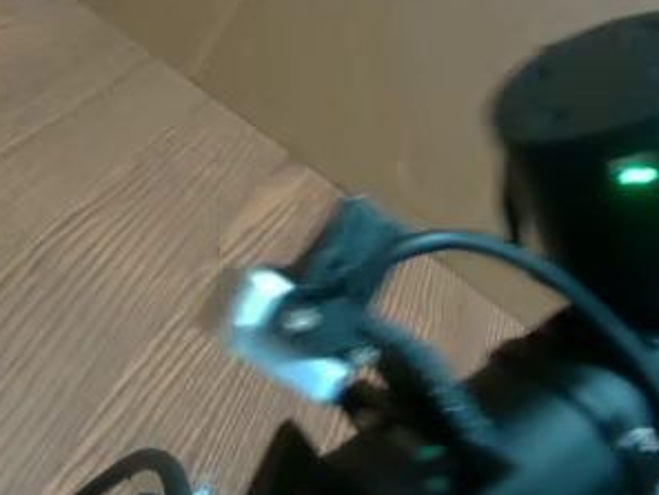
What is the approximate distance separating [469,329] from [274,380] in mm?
333

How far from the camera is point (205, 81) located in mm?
899

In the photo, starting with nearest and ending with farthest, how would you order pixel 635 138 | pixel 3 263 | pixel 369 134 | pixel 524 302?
1. pixel 635 138
2. pixel 3 263
3. pixel 369 134
4. pixel 524 302

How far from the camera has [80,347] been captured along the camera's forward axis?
51.5 cm

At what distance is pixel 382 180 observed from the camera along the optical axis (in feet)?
2.996

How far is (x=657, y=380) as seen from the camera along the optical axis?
0.213 metres

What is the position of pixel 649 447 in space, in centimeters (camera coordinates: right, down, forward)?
(8.5, 5.5, 21.5)

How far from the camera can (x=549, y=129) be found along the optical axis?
19.5 centimetres

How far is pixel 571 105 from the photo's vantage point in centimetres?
19.9

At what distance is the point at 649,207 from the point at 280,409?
44.2 centimetres

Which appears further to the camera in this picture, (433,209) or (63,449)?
(433,209)

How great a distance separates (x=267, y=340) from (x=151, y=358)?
1.266 ft

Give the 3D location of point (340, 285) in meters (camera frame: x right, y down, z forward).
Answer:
(0.002, 0.010, 0.192)

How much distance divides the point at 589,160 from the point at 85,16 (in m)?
0.802

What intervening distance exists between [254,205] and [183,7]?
26.9cm

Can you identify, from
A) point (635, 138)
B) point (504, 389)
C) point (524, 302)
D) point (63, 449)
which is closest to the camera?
point (635, 138)

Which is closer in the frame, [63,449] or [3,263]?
[63,449]

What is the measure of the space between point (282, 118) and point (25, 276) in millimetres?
451

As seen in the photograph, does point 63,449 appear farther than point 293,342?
Yes

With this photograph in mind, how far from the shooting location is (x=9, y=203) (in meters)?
0.571

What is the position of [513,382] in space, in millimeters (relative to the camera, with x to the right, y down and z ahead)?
(52, 40, 222)

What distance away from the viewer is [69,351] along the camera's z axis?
0.505 meters

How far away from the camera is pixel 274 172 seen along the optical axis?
863 mm
